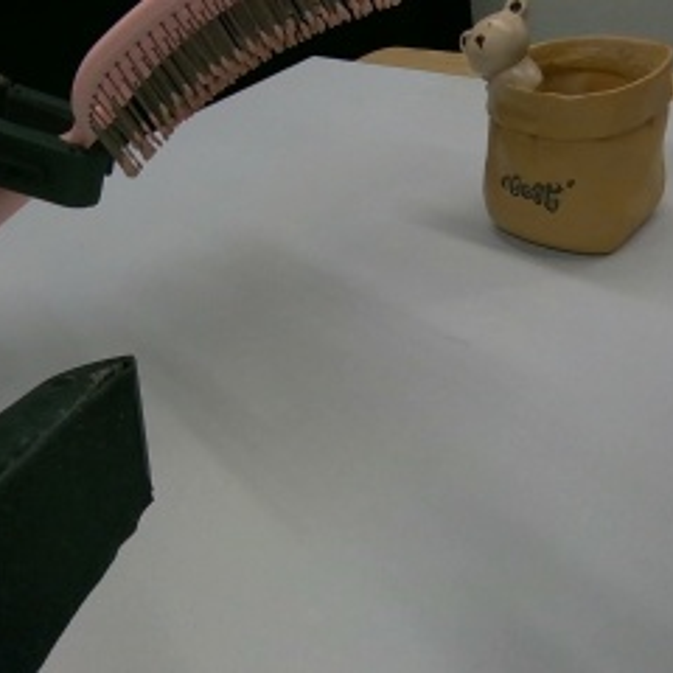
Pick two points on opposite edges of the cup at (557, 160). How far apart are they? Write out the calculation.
True span ≈ 9.8 cm
Edges: (550, 245), (569, 41)
Span in pixels = √((569 - 550)² + (245 - 41)²) = 205 px
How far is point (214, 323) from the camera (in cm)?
30.7
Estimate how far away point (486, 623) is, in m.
0.17
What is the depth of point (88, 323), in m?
0.33
